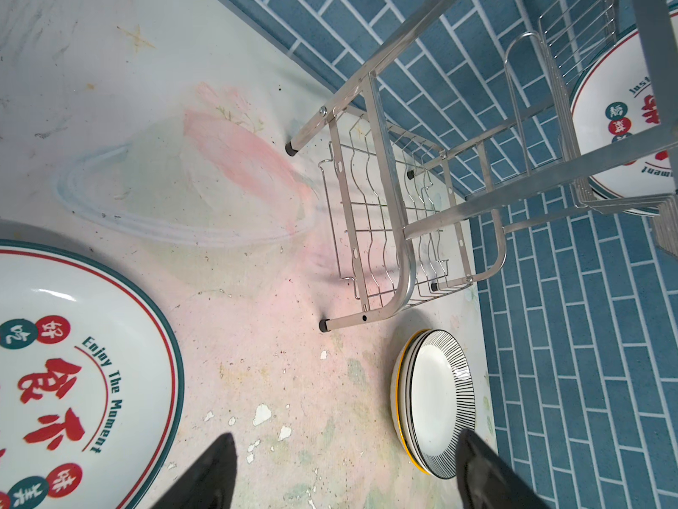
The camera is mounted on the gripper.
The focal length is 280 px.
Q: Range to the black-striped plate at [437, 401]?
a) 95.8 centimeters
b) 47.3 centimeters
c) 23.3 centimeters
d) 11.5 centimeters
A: b) 47.3 centimeters
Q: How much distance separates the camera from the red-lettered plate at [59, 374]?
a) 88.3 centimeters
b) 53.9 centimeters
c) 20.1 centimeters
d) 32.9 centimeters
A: c) 20.1 centimeters
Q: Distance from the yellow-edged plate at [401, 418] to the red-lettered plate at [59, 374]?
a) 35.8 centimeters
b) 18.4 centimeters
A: a) 35.8 centimeters
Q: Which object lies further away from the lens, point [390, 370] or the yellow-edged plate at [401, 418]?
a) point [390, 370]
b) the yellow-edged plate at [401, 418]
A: a) point [390, 370]
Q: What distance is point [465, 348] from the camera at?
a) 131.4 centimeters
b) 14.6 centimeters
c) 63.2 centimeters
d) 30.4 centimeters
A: c) 63.2 centimeters
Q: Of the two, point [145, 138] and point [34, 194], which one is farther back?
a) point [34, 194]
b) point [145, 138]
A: b) point [145, 138]
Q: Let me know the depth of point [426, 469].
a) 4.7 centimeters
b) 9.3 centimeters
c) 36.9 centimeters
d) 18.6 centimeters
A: c) 36.9 centimeters
